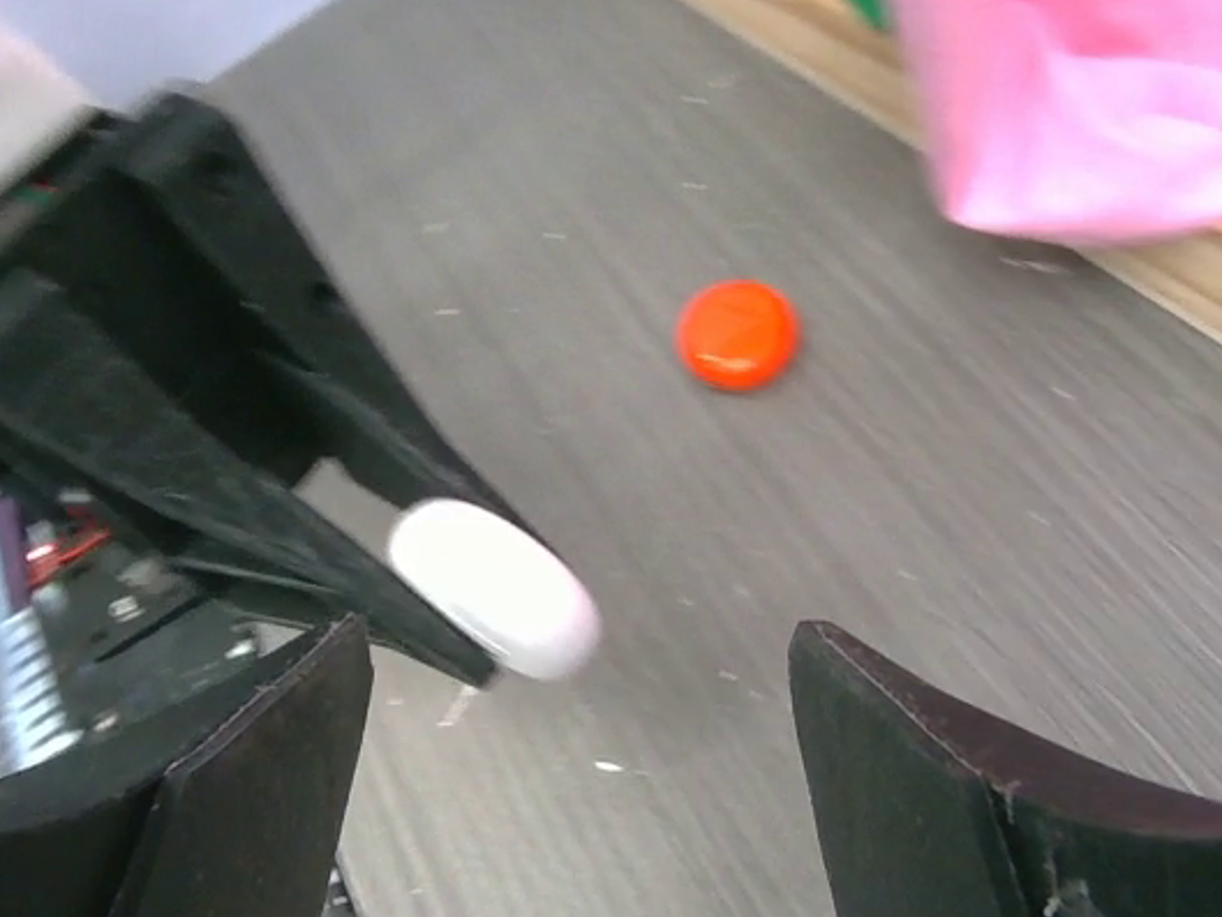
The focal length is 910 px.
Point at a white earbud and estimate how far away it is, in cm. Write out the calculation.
Location: (472, 564)
Edge pixels: (410, 508), (586, 661)
Apparent span = √((586 - 410)² + (661 - 508)²) = 233 px
True span ≈ 5.0 cm
Depth = focal length · true span / apparent span = 910 · 5.0 / 233 = 19.5 cm
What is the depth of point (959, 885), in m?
0.082
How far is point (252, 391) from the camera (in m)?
0.215
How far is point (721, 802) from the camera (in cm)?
33.4
